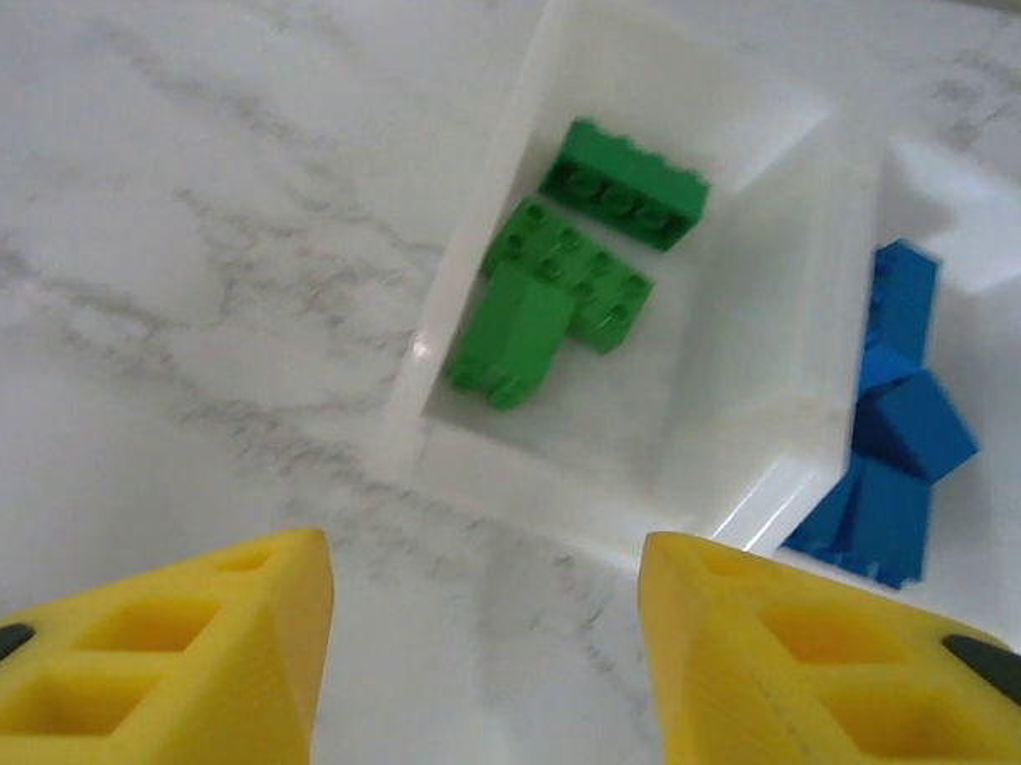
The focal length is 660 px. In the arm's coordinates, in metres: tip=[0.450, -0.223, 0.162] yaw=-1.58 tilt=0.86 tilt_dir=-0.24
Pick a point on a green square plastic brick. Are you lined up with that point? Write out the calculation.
Green square plastic brick: pixel (507, 348)
Where the gripper would land if lowered straight down: (379, 567)
Error right in the picture ≈ 0.036 m
Error up in the picture ≈ 0.073 m
Picture right, in the arm's axes = (cos(yaw), sin(yaw)) = (cos(-1.58), sin(-1.58)) = (-0.009, -1.000)
Picture up, in the arm's axes = (-sin(yaw), cos(yaw)) = (1.000, -0.009)
Move = error right × picture right + error up × picture up = 0.036 × (-0.009, -1.000) + 0.073 × (1.000, -0.009) = (0.073, -0.037) m
Target = tip + move = (0.450, -0.223) + (0.073, -0.037) = (0.523, -0.260) m
Distance to move = √(0.073² + (-0.037)²) = 0.082 m
Lined up (within 0.02 m)? 0.082 ≥ 0.02, so no
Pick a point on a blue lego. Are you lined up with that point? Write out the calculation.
Blue lego: pixel (907, 424)
Where the gripper would land if lowered straight down: (379, 567)
Error right in the picture ≈ 0.200 m
Error up in the picture ≈ 0.056 m
Picture right, in the arm's axes = (cos(yaw), sin(yaw)) = (cos(-1.58), sin(-1.58)) = (-0.009, -1.000)
Picture up, in the arm's axes = (-sin(yaw), cos(yaw)) = (1.000, -0.009)
Move = error right × picture right + error up × picture up = 0.200 × (-0.009, -1.000) + 0.056 × (1.000, -0.009) = (0.054, -0.201) m
Target = tip + move = (0.450, -0.223) + (0.054, -0.201) = (0.504, -0.424) m
Distance to move = √(0.054² + (-0.201)²) = 0.208 m
Lined up (within 0.02 m)? 0.208 ≥ 0.02, so no
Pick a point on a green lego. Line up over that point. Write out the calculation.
Green lego: pixel (604, 177)
Where the gripper would land if lowered straight down: (379, 567)
Error right in the picture ≈ 0.077 m
Error up in the picture ≈ 0.150 m
Picture right, in the arm's axes = (cos(yaw), sin(yaw)) = (cos(-1.58), sin(-1.58)) = (-0.009, -1.000)
Picture up, in the arm's axes = (-sin(yaw), cos(yaw)) = (1.000, -0.009)
Move = error right × picture right + error up × picture up = 0.077 × (-0.009, -1.000) + 0.150 × (1.000, -0.009) = (0.149, -0.078) m
Target = tip + move = (0.450, -0.223) + (0.149, -0.078) = (0.599, -0.301) m
Distance to move = √(0.149² + (-0.078)²) = 0.168 m
Lined up to begin with (within 0.02 m)? 0.168 ≥ 0.02, so no
